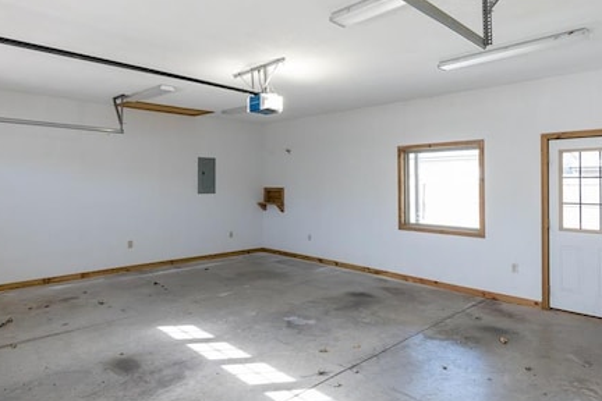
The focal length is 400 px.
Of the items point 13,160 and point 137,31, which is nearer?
point 137,31

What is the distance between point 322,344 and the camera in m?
3.72

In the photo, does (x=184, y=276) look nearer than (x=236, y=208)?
Yes

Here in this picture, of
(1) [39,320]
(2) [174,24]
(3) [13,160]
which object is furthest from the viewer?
(3) [13,160]

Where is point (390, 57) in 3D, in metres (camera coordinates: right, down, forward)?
(0.85, -1.36, 3.79)

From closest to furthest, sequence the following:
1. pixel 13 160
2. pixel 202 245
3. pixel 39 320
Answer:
pixel 39 320 < pixel 13 160 < pixel 202 245

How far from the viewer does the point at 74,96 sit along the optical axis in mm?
5557

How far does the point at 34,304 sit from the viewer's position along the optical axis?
480 centimetres

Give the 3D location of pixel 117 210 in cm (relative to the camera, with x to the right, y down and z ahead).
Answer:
(-291, 16, 635)

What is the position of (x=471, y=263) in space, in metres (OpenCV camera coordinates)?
(2.22, 0.82, 5.35)

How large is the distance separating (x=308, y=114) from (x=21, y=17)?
4918 millimetres

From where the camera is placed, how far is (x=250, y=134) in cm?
816

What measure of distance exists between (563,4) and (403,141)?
337 centimetres

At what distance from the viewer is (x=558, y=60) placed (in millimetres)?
3966

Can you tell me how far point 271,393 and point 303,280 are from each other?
324 cm

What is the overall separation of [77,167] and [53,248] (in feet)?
3.95

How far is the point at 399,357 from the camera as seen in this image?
136 inches

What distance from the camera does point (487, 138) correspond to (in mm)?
5153

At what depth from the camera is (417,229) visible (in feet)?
19.4

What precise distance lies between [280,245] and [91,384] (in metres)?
5.25

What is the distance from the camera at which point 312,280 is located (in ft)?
20.0

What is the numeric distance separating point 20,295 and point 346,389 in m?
4.50

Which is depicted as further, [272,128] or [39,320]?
[272,128]
